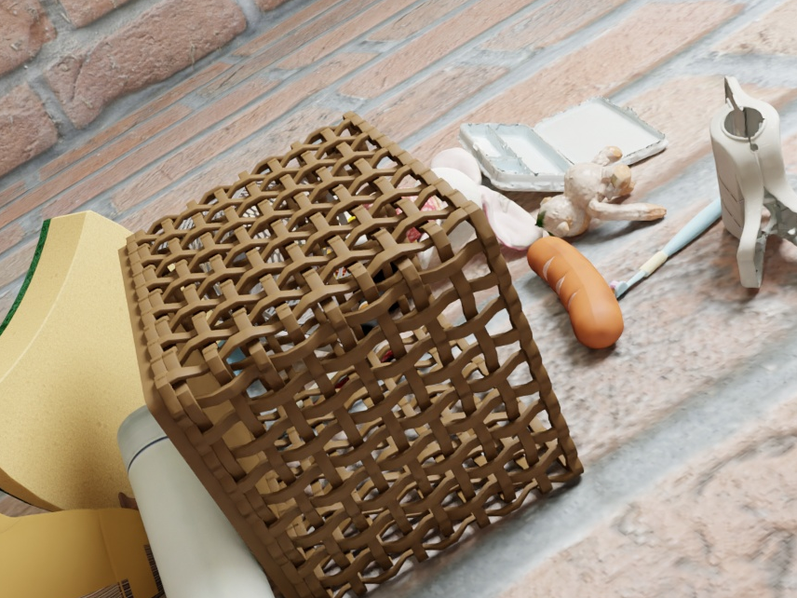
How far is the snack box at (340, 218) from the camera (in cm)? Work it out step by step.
Edges: (295, 242), (381, 279)
Physical span ≈ 11.0 cm
Apparent span = sqrt((381 - 295)^2 + (279 - 242)^2) = 94 px
Focal length ≈ 850 px
Distance from the camera = focal length * physical span / apparent span = 850 * 11.0 / 94 = 99.5 cm
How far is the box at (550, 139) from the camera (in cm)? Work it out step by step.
Edges: (481, 171), (665, 136)
Physical span ≈ 21.3 cm
Apparent span = sqrt((665 - 481)^2 + (171 - 136)^2) = 187 px
Distance from the camera = focal length * physical span / apparent span = 850 * 21.3 / 187 = 96.8 cm
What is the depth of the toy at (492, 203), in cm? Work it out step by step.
Edges: (432, 159), (545, 235)
Physical span ≈ 13.5 cm
Apparent span = sqrt((545 - 432)^2 + (235 - 159)^2) = 136 px
Distance from the camera = focal length * physical span / apparent span = 850 * 13.5 / 136 = 84.4 cm
